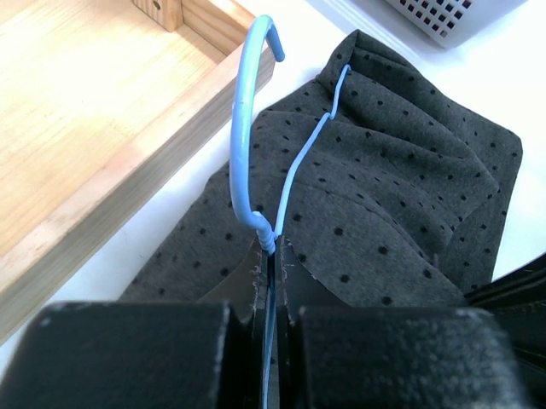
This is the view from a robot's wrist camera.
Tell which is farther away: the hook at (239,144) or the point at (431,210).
point at (431,210)
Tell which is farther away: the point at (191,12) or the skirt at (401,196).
point at (191,12)
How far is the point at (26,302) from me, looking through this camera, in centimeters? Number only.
20.4
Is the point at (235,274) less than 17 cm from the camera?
yes
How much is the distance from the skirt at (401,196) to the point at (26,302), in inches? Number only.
10.1
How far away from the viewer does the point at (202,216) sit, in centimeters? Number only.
21.8
